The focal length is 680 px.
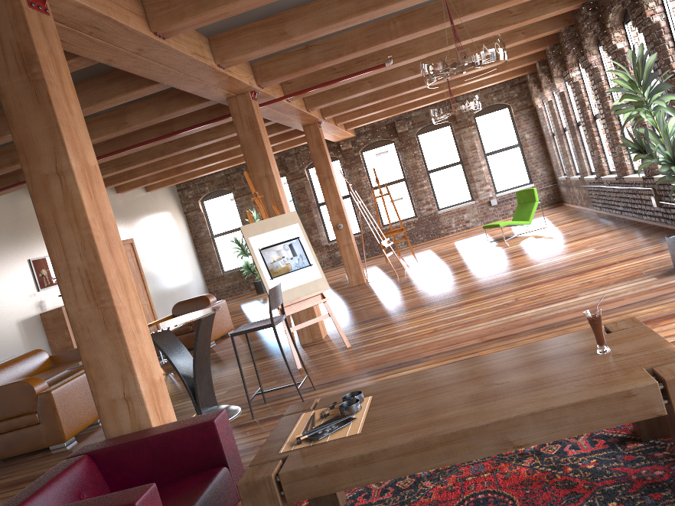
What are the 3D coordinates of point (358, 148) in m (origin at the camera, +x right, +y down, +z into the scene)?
(0.53, -2.64, 17.01)

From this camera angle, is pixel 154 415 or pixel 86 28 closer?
pixel 154 415

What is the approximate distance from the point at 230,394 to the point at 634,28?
21.4 feet

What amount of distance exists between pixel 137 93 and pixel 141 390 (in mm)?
3900

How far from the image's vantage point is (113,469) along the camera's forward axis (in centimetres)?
360

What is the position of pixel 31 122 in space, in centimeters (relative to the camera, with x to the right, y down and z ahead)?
(-167, -71, 371)

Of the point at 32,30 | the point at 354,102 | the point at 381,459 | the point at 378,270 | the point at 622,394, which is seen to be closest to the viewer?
the point at 622,394

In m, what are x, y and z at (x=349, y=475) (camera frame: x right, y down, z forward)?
(0.04, 0.82, 2.54)

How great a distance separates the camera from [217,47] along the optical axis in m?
6.48

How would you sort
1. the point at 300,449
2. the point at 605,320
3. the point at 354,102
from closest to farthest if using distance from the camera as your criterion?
the point at 300,449
the point at 605,320
the point at 354,102

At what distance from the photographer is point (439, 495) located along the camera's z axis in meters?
3.21

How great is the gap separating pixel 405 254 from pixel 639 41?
815 cm

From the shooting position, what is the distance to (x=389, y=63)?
27.8ft

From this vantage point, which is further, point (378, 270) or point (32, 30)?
point (378, 270)

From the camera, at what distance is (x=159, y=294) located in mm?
15273

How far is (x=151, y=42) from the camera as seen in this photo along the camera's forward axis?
5180 millimetres

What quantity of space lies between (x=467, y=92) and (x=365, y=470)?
1332 centimetres

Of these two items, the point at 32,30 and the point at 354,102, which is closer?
the point at 32,30

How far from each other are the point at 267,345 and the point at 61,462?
5386 mm

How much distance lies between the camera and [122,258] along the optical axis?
156 inches

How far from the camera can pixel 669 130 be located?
6255mm

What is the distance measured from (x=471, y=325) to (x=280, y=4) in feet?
11.5

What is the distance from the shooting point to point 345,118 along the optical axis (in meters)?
13.7
